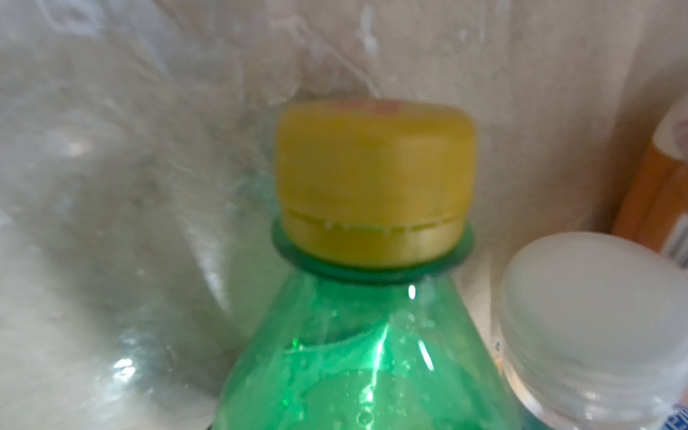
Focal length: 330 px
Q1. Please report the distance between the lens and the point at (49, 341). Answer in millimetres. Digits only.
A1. 72

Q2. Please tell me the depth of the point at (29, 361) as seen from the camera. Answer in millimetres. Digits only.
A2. 73

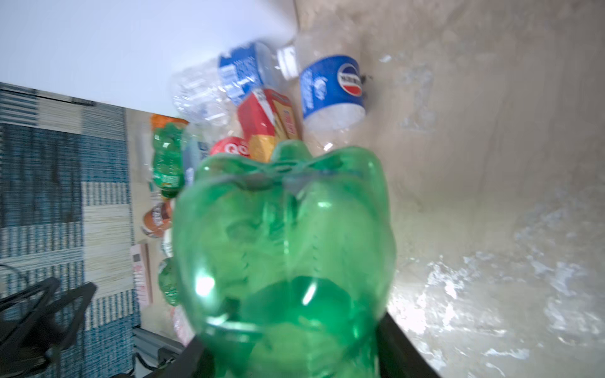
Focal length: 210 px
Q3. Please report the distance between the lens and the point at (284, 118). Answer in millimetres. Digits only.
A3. 235

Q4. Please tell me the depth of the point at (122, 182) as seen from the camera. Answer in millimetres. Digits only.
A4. 709

